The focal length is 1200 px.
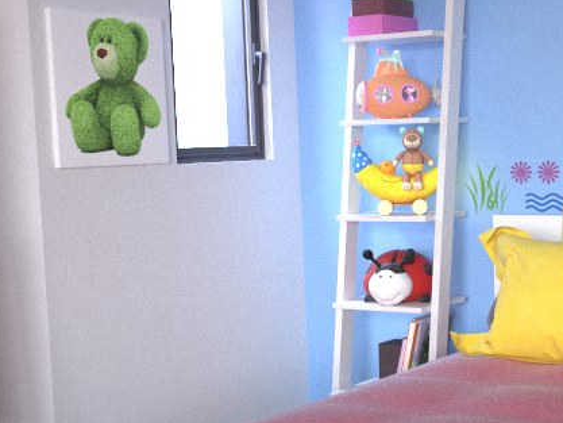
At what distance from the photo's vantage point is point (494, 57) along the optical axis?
3850 millimetres

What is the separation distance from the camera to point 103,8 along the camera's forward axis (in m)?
3.59

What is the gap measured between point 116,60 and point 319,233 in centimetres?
108

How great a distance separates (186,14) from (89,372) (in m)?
1.21

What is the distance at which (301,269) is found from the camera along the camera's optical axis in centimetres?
437

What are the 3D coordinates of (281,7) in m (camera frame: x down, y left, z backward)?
(-0.71, 0.00, -4.27)

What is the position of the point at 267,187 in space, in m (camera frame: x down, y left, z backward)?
(-0.08, 0.04, -4.21)

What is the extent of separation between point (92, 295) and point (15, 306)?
22 cm

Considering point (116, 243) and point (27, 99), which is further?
point (116, 243)

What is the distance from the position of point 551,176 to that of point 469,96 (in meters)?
0.39

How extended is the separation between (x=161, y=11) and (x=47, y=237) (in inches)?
32.6

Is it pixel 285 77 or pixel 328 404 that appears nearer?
pixel 328 404

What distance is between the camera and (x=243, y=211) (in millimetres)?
4103

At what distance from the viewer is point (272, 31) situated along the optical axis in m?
4.22

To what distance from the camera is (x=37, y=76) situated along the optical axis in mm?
3395

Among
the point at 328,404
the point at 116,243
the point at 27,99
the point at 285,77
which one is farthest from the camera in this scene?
the point at 285,77

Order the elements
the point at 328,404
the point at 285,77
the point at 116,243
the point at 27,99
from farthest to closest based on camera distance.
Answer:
the point at 285,77, the point at 116,243, the point at 27,99, the point at 328,404

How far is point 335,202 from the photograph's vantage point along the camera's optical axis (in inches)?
168

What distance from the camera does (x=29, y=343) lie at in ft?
11.4

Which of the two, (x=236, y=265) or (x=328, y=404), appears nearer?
(x=328, y=404)

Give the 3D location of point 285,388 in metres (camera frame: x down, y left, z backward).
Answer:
(0.64, -0.02, -4.29)

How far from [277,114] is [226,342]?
83 centimetres

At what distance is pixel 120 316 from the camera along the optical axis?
12.0ft
